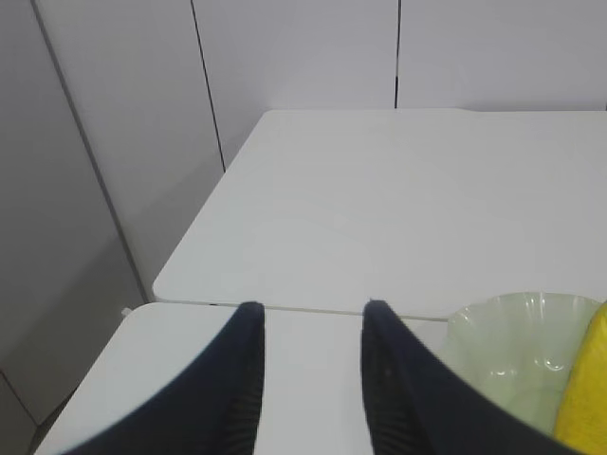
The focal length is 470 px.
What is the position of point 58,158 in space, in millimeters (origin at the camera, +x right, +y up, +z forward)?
(-540, 117, 1036)

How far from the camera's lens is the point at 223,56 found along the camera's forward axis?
0.94m

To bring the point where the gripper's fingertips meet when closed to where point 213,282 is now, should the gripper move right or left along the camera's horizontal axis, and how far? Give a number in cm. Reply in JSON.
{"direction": "left", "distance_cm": 10.8}

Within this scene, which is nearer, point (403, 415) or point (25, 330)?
point (403, 415)

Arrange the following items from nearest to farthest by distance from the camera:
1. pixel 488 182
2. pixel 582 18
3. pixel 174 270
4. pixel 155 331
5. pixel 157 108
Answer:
pixel 155 331 < pixel 174 270 < pixel 488 182 < pixel 582 18 < pixel 157 108

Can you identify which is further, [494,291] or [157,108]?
[157,108]

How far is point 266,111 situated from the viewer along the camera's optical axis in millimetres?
999

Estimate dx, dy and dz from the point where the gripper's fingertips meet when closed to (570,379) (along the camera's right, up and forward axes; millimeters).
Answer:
(210, -99, 256)

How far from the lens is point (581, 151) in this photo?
29.51 inches

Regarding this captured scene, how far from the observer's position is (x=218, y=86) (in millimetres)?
980

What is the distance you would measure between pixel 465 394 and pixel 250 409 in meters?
0.04

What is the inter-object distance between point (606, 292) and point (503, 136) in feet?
1.29

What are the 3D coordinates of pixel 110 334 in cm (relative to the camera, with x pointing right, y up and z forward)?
(-52.9, -33.5, 128.7)

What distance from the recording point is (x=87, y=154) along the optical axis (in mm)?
1116

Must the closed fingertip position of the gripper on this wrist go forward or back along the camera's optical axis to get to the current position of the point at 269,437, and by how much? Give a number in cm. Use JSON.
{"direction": "forward", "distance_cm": 25.9}

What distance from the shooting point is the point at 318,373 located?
1.402 ft

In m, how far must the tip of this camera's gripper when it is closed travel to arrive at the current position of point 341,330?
0.36

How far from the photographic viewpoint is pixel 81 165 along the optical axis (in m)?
1.10

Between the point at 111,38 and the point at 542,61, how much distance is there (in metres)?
0.83

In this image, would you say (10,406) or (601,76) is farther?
(10,406)

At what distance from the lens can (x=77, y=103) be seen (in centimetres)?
105.6

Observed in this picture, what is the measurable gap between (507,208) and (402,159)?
19.5cm

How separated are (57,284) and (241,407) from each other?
3.790 feet

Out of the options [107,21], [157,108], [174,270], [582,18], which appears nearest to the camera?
[174,270]

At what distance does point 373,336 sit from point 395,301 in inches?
16.17

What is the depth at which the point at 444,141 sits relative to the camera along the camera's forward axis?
815 mm

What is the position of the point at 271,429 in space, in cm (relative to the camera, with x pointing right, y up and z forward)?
(-2.6, -17.8, 38.5)
